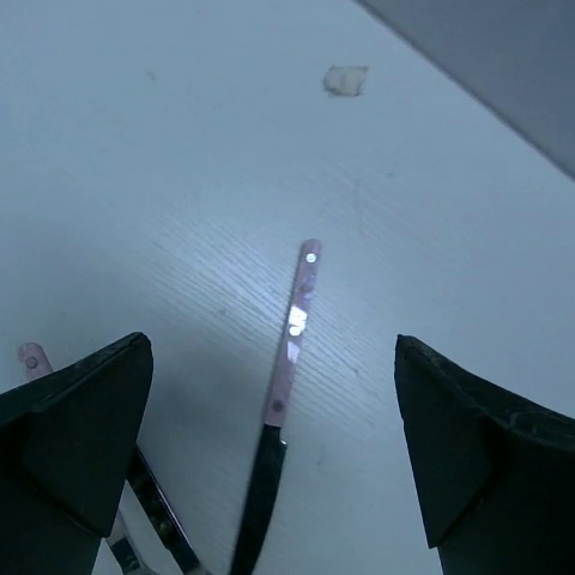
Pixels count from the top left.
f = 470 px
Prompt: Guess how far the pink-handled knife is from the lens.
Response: The depth is 285 mm.

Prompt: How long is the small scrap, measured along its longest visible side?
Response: I'd say 28 mm.

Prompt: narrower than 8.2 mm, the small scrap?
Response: No.

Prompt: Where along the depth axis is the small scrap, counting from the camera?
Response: The camera is 302 mm from the small scrap.

